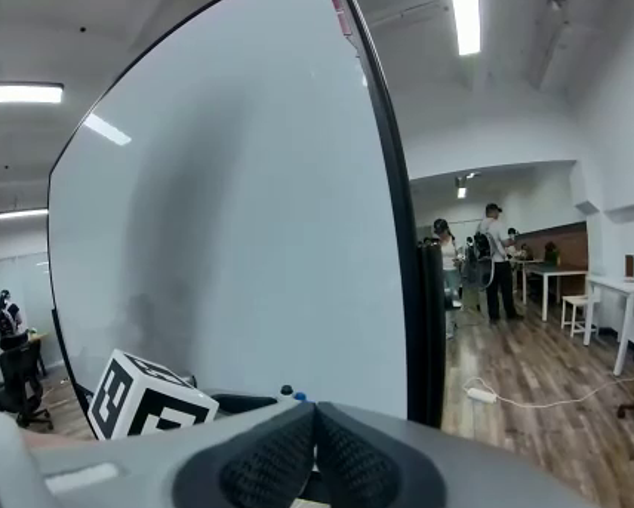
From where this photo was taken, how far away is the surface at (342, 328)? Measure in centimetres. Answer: Approx. 24.3 cm.
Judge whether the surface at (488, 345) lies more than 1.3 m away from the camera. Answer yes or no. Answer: Yes.
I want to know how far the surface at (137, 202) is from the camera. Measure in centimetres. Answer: Approx. 35.1 cm.
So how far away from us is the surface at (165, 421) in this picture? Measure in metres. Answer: Approx. 0.109 m.
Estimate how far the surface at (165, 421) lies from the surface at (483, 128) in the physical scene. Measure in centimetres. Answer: Approx. 366.8 cm.
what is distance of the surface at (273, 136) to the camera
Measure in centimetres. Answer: Approx. 27.0 cm.
